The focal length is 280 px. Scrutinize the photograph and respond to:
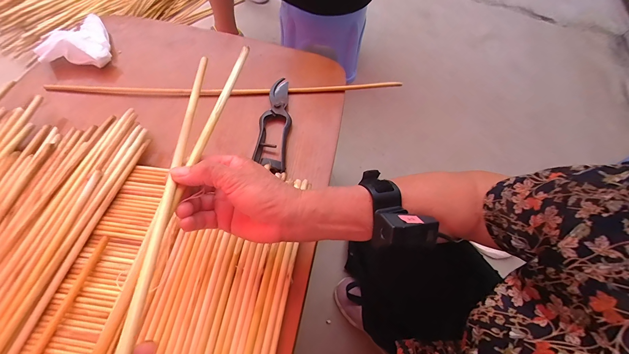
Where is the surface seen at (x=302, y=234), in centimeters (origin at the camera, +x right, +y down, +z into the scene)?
(-1.2, 5.7, 27.5)

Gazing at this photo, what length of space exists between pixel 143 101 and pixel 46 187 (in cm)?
20.4

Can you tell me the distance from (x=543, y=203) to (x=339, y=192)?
18.7 centimetres

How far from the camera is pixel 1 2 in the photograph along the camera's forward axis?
1.067 m

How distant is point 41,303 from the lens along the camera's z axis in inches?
12.81

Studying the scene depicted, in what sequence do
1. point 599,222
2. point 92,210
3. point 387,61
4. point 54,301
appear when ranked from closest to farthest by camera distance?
point 599,222 → point 54,301 → point 92,210 → point 387,61

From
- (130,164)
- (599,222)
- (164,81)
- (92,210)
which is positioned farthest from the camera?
(164,81)

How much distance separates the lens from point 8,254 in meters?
0.340

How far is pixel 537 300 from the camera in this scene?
0.769 ft

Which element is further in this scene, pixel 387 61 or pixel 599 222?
pixel 387 61

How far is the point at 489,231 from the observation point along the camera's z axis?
31.0 cm

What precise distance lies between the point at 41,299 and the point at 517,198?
0.539m

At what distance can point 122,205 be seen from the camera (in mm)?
393

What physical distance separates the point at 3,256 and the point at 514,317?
55.9cm

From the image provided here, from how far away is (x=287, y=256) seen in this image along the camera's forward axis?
14.00 inches

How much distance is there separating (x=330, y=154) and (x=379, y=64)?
3.223 feet

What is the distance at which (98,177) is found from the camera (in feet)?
1.284

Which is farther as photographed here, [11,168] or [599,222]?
[11,168]

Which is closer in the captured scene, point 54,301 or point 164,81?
point 54,301

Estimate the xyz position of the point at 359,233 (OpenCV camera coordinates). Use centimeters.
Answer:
(4.7, 5.9, 29.4)

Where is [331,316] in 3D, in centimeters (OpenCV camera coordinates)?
(4.2, 34.3, 68.6)

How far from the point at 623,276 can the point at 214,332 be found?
1.174 feet

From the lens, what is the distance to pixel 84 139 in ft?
1.369
